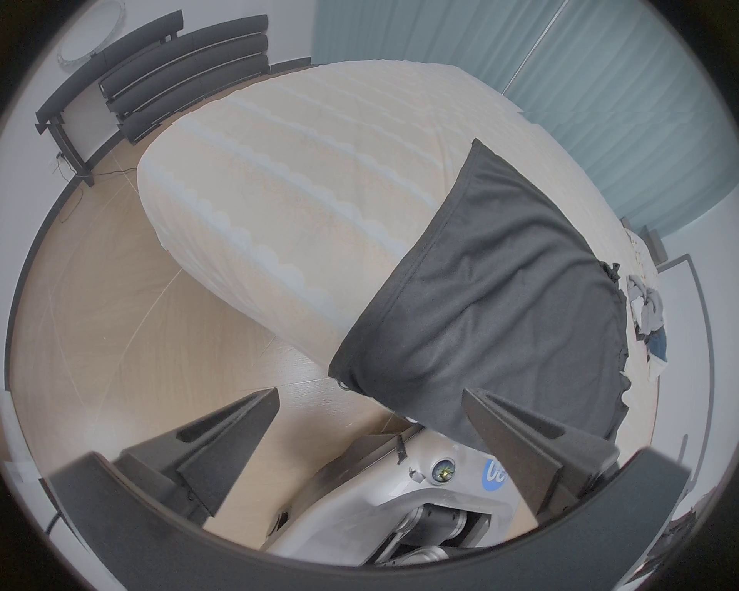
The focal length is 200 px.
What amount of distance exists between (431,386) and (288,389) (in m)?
0.460

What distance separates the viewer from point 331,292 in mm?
148

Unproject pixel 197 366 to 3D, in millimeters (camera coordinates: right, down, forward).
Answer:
(-474, 194, 431)

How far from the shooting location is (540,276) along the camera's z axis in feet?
0.666

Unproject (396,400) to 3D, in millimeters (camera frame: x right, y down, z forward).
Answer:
(23, 84, 149)

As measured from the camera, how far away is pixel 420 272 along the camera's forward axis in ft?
0.536

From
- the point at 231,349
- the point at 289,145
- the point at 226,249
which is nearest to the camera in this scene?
the point at 226,249

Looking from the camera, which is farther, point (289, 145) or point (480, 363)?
point (289, 145)

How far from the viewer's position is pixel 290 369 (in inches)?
19.63

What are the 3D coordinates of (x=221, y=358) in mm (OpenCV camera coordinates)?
(-399, 170, 457)

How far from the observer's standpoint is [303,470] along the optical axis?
1.379 ft

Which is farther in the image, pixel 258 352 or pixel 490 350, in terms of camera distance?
pixel 258 352

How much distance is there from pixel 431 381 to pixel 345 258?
119 mm

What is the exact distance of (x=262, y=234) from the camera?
0.482 feet

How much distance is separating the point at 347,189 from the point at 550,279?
27.5cm

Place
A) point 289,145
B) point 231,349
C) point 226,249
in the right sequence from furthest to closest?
point 231,349 > point 289,145 > point 226,249

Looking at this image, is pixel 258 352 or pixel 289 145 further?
pixel 258 352

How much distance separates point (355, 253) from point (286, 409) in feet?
1.645

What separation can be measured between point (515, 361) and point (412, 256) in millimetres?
143

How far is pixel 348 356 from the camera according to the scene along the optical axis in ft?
0.474

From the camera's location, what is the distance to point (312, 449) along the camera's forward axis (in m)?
0.454

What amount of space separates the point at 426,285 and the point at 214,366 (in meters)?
0.583

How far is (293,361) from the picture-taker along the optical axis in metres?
0.508
